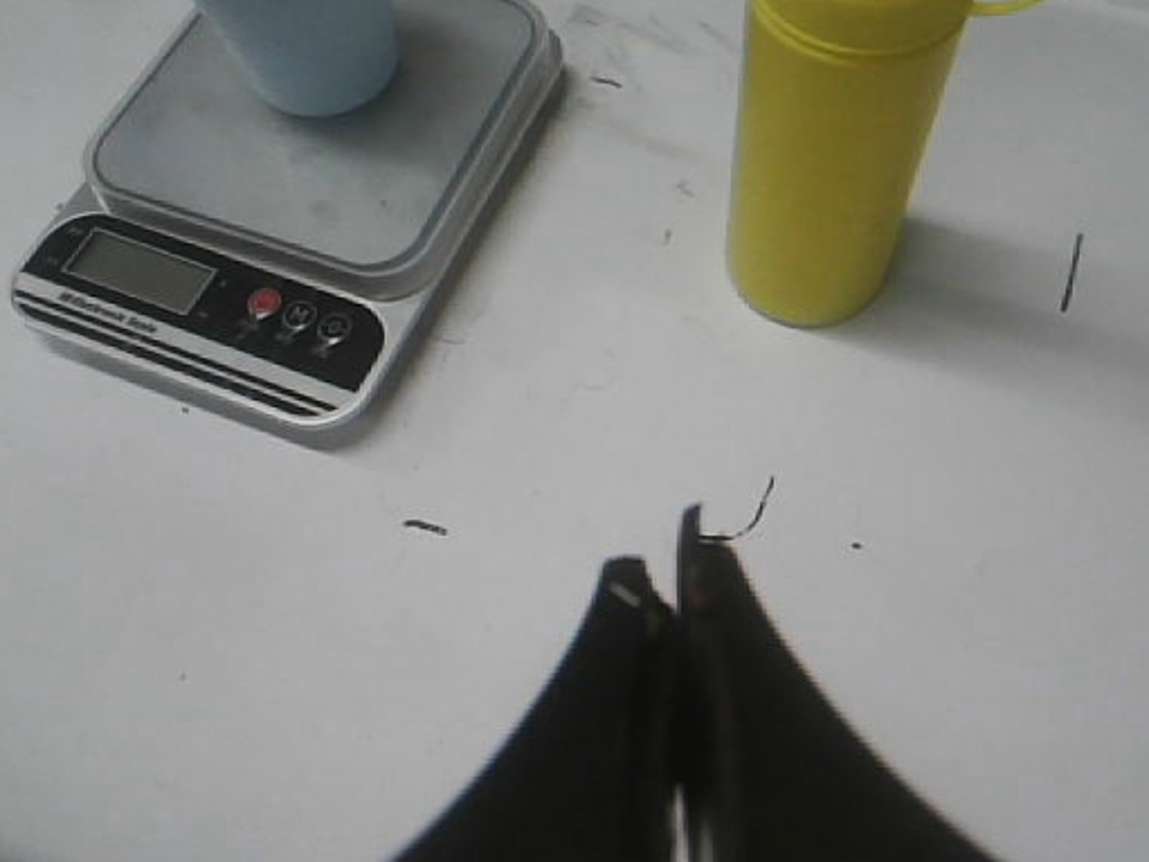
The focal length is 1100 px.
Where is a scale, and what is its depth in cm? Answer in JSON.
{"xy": [250, 259], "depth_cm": 41.4}
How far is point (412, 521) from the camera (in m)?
0.382
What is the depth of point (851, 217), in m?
0.361
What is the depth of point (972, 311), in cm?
42.7
